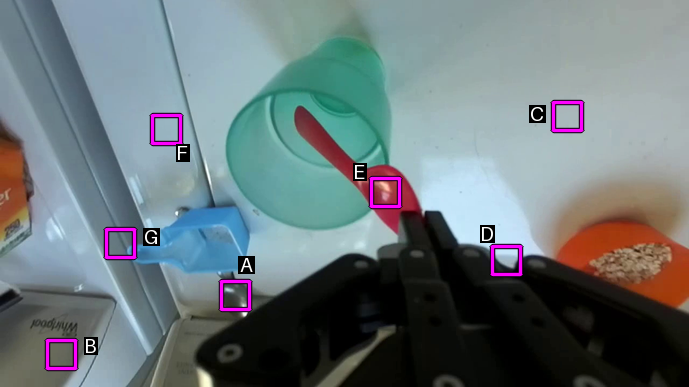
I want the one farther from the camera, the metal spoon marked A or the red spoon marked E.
the metal spoon

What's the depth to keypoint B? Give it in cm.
49.5 centimeters

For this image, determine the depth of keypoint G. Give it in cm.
52.1 centimeters

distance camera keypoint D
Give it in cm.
42.5 centimeters

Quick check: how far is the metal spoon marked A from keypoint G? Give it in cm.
17.3 centimeters

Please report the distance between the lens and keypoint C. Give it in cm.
32.5 centimeters

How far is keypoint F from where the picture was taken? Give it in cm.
37.4 centimeters

